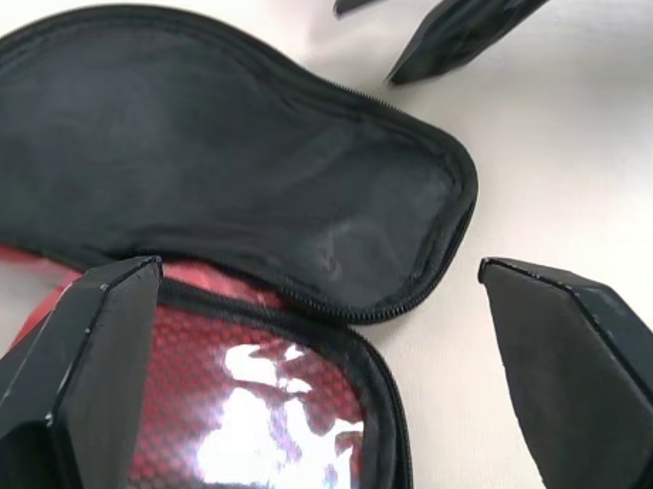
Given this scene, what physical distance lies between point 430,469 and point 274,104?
0.566ft

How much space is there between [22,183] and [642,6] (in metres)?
0.325

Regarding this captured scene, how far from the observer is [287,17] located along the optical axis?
30.7 cm

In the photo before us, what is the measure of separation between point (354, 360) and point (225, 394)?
0.043 m

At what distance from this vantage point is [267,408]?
0.178 meters

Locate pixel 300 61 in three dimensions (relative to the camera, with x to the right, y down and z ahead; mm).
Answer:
(-14, -93, 283)

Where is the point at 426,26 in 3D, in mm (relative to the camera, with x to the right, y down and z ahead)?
(37, -82, 211)

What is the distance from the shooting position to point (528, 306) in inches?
3.58

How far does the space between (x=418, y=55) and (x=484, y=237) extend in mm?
74

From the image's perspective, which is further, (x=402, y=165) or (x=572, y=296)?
(x=402, y=165)

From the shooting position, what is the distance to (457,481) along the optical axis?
170mm

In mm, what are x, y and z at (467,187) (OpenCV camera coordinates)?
(57, -23, 234)

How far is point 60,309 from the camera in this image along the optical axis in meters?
0.070

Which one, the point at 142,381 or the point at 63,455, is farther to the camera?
the point at 142,381

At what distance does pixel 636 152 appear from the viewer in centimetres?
24.9

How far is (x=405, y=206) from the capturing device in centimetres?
22.9

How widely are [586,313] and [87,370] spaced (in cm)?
6.3

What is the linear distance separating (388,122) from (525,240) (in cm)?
7.9

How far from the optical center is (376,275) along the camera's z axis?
0.210m

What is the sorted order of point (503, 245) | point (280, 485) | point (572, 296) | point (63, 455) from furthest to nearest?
point (503, 245)
point (280, 485)
point (572, 296)
point (63, 455)

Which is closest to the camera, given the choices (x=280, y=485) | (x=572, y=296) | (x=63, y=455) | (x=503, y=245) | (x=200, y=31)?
(x=63, y=455)

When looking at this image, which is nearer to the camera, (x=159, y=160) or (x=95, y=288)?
(x=95, y=288)

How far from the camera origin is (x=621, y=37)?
29.2cm
